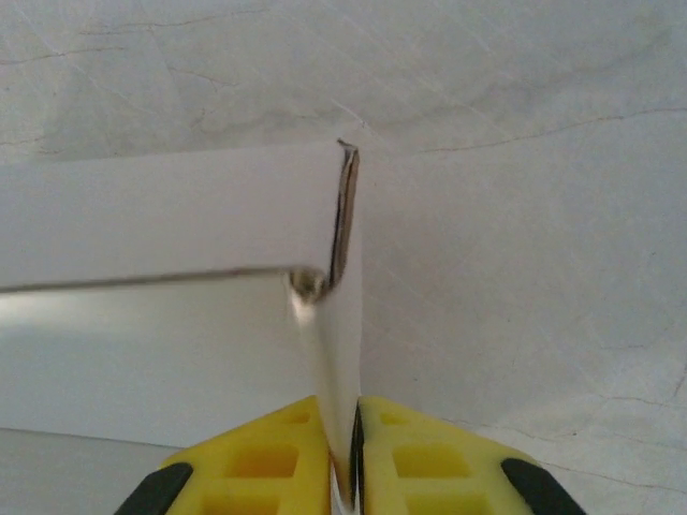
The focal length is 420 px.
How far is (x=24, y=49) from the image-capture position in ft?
0.53

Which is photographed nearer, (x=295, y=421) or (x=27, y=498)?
(x=295, y=421)

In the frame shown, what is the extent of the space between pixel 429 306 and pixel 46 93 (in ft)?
0.54

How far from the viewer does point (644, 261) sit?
0.13m

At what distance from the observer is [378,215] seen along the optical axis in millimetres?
142

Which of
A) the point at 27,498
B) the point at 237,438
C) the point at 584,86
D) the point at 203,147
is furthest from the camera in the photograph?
the point at 27,498

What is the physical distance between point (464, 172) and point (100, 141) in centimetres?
13.4

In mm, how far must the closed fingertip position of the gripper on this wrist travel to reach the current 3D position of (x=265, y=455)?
26

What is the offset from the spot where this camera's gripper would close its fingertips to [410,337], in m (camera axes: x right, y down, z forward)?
(0.023, -0.009, 0.050)

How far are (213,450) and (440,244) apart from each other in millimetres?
97

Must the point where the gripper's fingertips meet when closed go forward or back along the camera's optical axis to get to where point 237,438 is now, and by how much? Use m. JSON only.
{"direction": "back", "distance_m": 0.021}

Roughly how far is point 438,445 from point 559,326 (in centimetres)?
8.5

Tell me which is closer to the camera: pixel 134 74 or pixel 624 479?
pixel 624 479

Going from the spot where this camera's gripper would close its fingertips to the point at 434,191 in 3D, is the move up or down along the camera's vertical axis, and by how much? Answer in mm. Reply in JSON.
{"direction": "up", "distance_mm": 57}

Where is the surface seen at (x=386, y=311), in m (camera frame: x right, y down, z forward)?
(0.016, 0.018, 0.143)

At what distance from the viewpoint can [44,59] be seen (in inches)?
6.35

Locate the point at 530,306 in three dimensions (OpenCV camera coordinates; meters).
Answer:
(0.062, 0.015, 0.136)

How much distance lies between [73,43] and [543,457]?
0.737 feet

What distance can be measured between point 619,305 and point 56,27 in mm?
223

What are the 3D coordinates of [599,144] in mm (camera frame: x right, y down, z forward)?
(81, -36, 130)

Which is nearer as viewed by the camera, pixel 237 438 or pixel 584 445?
pixel 237 438

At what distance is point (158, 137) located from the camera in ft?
0.51

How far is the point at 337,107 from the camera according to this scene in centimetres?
14.3

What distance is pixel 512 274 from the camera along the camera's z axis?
0.446 feet

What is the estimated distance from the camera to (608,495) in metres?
0.13

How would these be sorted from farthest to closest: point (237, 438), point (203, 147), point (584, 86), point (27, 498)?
point (27, 498)
point (203, 147)
point (584, 86)
point (237, 438)

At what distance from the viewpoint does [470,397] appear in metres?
0.14
